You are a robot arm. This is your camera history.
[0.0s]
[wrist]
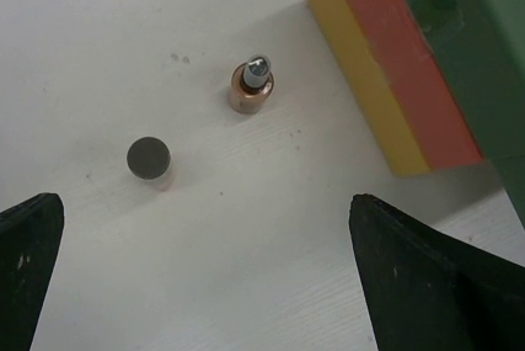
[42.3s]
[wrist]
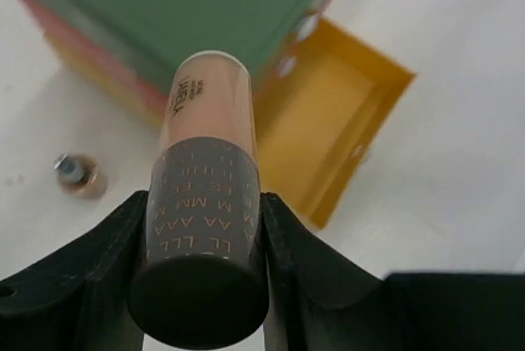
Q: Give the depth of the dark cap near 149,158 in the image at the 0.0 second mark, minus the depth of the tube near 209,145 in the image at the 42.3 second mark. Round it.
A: 8 in.
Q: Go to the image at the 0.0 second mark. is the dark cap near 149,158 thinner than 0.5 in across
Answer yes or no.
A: No.
